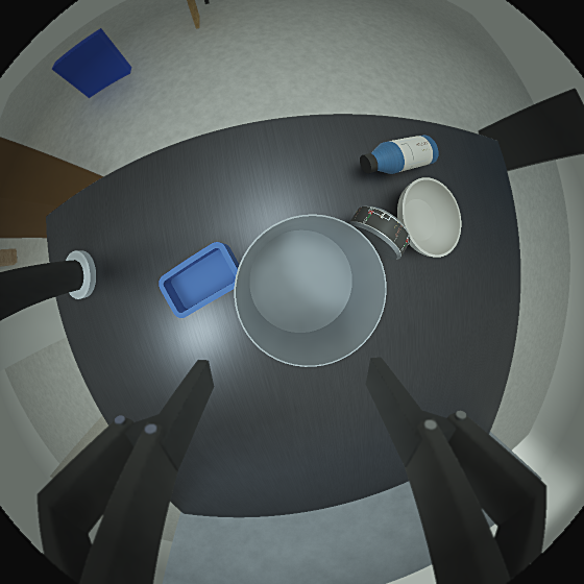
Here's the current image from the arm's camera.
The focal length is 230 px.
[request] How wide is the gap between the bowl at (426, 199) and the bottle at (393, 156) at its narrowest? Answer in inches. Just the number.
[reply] 1
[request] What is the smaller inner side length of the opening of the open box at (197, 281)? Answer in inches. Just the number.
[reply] 2
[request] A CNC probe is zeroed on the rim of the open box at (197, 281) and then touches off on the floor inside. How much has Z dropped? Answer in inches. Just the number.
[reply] 1
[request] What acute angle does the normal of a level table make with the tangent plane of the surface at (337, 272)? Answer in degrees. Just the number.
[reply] 90
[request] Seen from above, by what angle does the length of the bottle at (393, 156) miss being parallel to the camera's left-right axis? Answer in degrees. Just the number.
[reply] 24
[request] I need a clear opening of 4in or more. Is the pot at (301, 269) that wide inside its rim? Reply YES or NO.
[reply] YES.
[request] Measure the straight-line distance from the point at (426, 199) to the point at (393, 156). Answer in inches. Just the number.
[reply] 4
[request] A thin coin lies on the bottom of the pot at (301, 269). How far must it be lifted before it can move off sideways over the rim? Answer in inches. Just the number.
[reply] 4
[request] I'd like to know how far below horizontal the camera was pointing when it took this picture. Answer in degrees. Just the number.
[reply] 80
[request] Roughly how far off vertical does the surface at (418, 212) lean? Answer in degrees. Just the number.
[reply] 90
